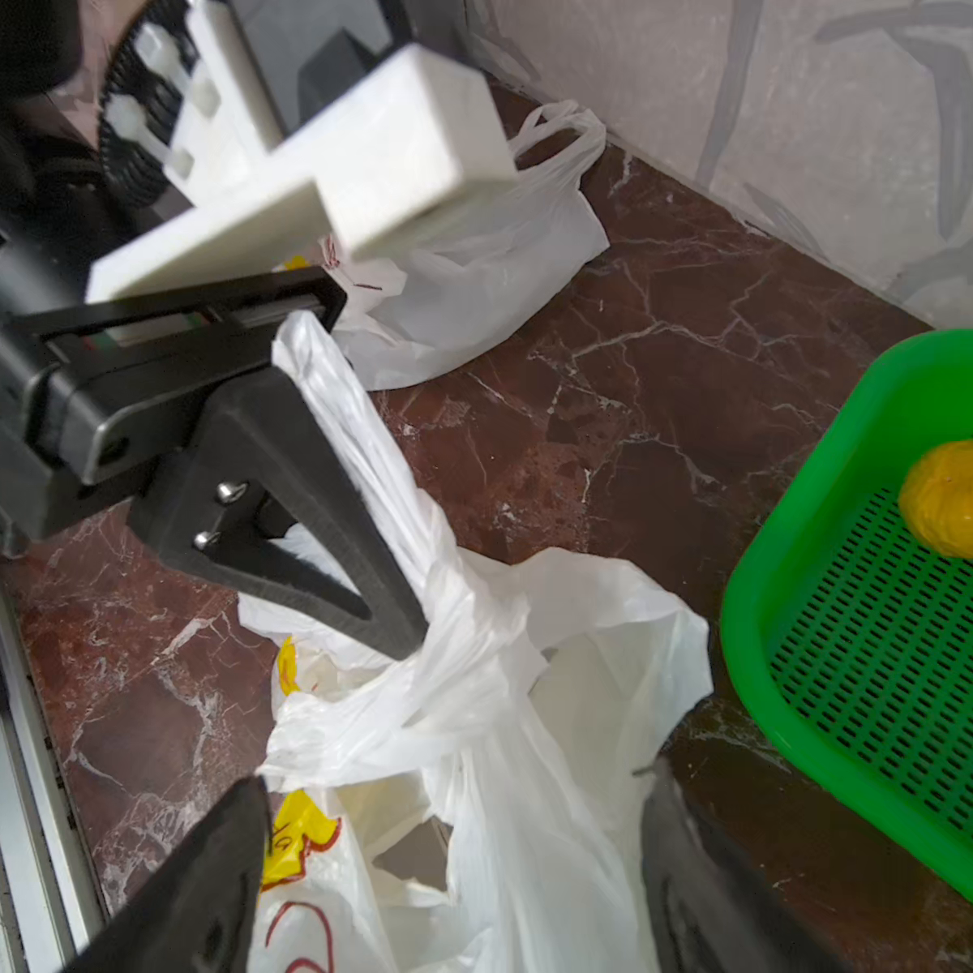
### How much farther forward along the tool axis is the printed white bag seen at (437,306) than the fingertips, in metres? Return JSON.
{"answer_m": 0.435}

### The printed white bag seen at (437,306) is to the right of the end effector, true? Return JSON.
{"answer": false}

